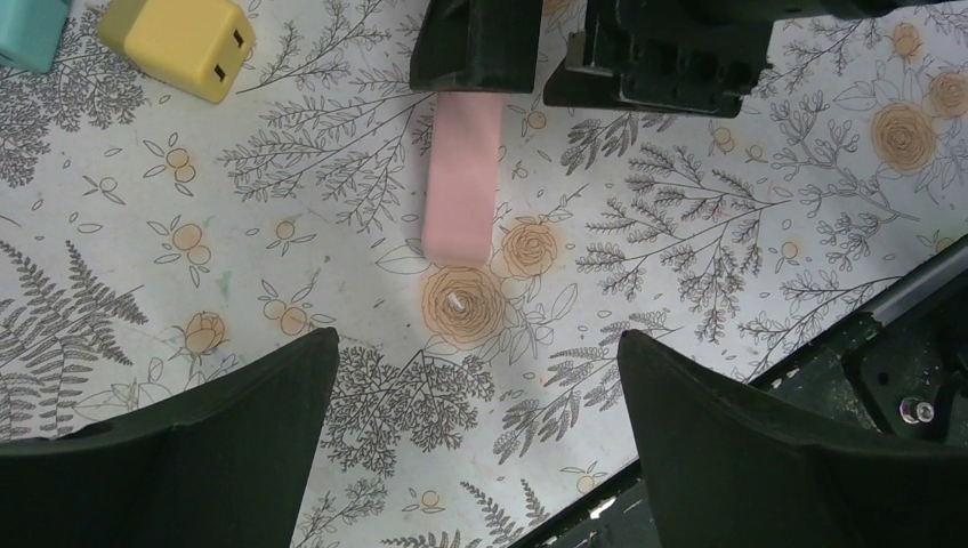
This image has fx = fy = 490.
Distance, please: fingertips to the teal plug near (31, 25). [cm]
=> 23.2 centimeters
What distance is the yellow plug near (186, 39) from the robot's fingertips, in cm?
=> 17.8 centimeters
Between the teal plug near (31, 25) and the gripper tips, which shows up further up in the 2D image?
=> the teal plug near (31, 25)
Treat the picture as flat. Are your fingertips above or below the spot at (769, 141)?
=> below
